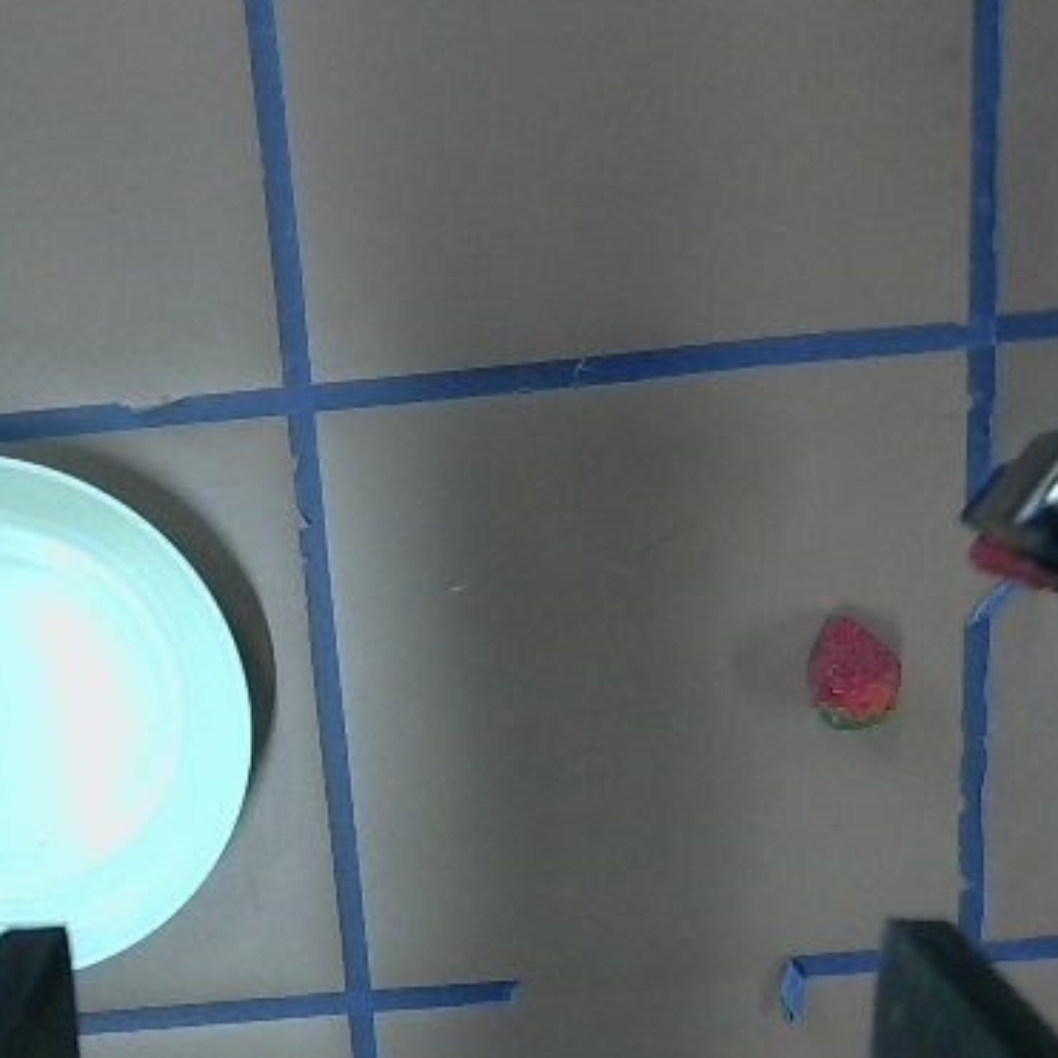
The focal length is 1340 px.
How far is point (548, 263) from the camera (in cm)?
46.0
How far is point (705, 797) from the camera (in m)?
0.504
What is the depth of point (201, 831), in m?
0.491
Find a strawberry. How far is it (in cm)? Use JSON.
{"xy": [851, 663], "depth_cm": 46.7}
